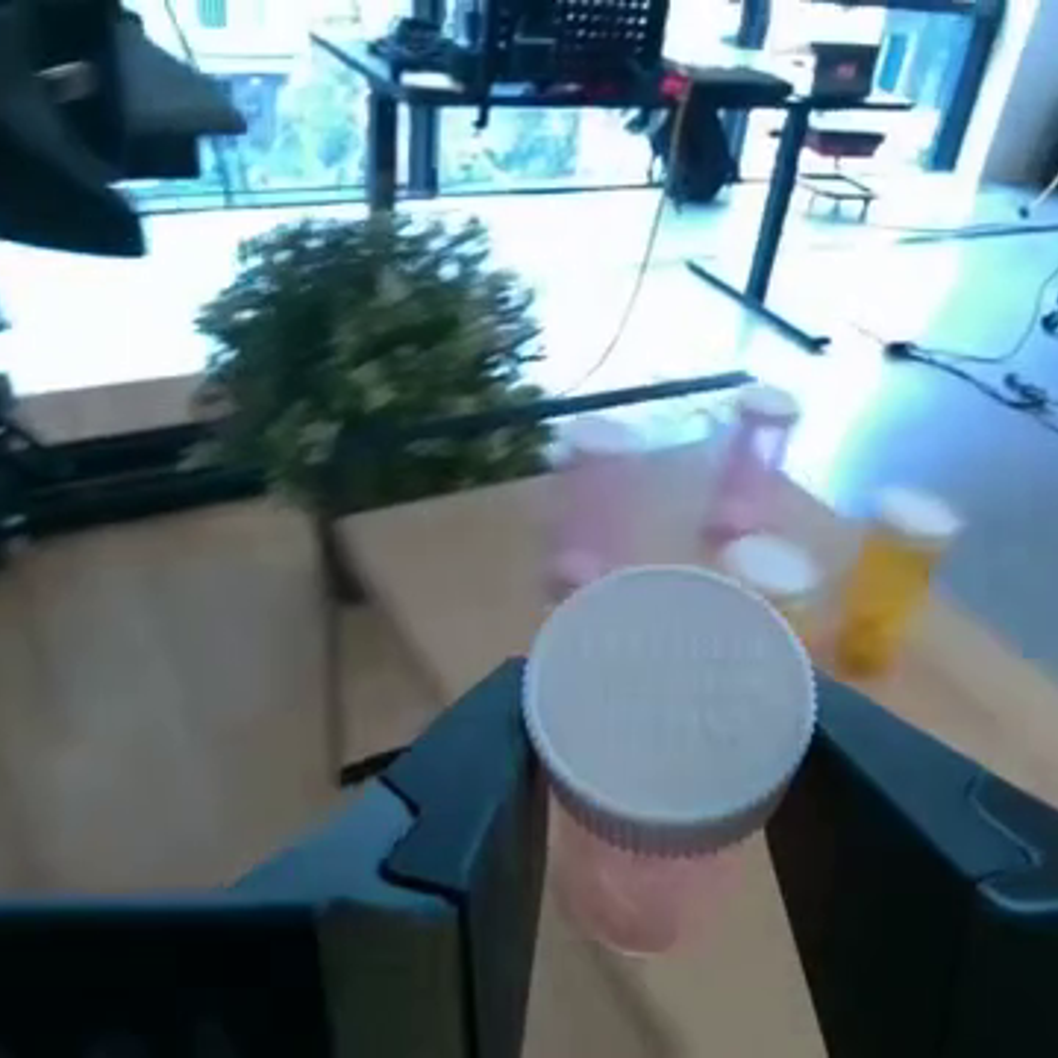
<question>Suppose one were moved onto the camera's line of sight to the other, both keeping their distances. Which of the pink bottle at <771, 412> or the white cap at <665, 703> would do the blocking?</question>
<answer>the white cap</answer>
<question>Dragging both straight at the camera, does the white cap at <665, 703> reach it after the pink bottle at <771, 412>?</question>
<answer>no</answer>
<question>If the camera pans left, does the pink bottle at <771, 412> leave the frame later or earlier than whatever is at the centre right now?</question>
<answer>earlier</answer>
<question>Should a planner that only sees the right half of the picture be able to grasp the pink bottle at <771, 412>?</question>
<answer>yes</answer>
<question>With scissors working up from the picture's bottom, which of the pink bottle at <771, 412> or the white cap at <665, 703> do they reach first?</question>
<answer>the white cap</answer>
